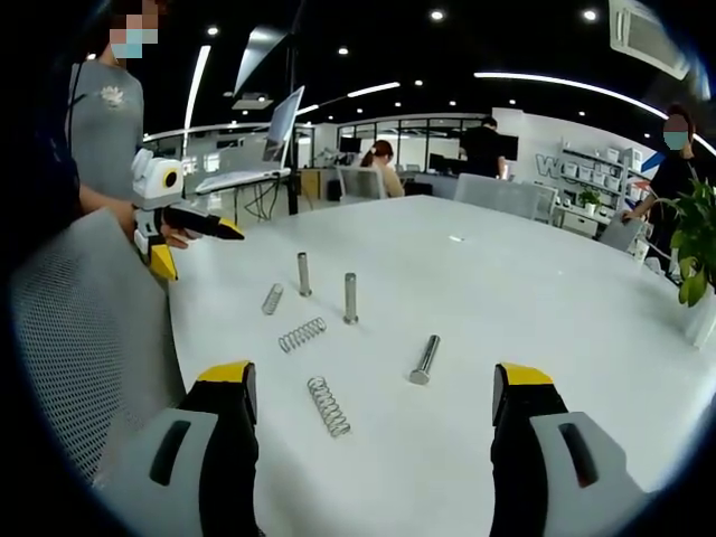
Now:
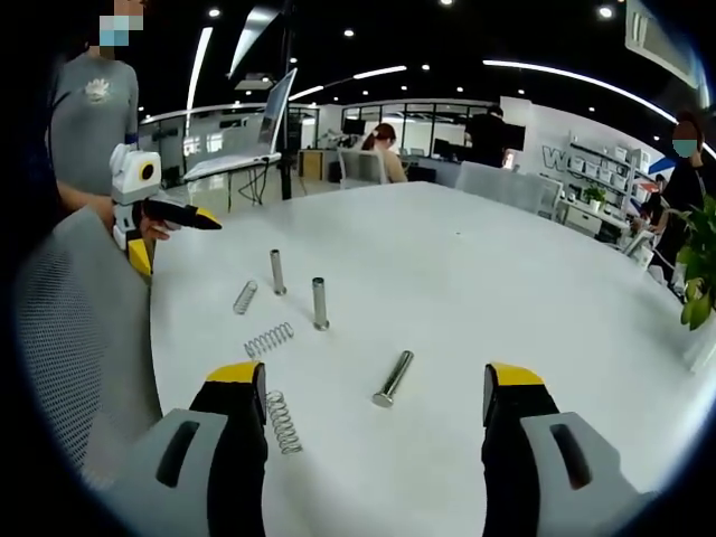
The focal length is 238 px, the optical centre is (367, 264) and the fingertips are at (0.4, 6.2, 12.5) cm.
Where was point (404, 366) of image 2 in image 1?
[433, 348]
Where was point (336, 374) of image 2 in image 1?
[371, 359]
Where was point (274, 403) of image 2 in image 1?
[317, 388]
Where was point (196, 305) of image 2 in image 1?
[220, 309]
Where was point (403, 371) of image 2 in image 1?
[433, 353]
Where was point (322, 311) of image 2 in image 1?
[353, 306]
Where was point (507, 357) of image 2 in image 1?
[517, 353]
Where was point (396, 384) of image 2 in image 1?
[429, 363]
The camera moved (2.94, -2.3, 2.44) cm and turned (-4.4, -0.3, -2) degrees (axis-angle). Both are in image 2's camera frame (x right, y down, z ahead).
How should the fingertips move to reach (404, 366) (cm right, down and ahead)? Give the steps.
In image 1: (433, 348)
Lens distortion: small
With the camera's turn undone = (433, 348) rotated by (4.4, 0.3, 2) degrees = (430, 330)
Parallax in y = 330 - 366 = -36 px
Pixels from centre = 330 - 264 = 66 px
Depth = (focal length * move down - pixels from centre * move ahead) / parallax = (238 * (-2.3) - 66 * 2.44) / (-36) = (-547.4 - 161.04) / (-36) = -708.44 / (-36) = 19.7 cm
Right of the camera ~ 3.3 cm
Down from the camera ~ 9.2 cm
Offset = (right, down, depth) - fingertips = (3.3, 9.2, 19.7) - (0.4, 6.2, 12.5) = (2.9, 3.0, 7.2) cm
Would closing now pinch that exact spot? no
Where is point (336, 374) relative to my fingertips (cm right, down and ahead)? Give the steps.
In image 1: (371, 359)
Lens distortion: too large to triangulate
Depth by eye ~ 19.1 cm
Right of the camera ~ -2.7 cm
Down from the camera ~ 9.6 cm
Offset = (right, down, depth) - fingertips = (-2.7, 9.6, 19.1) - (0.4, 6.2, 12.5) = (-3.1, 3.4, 6.6) cm
Would closing now pinch that exact spot? no
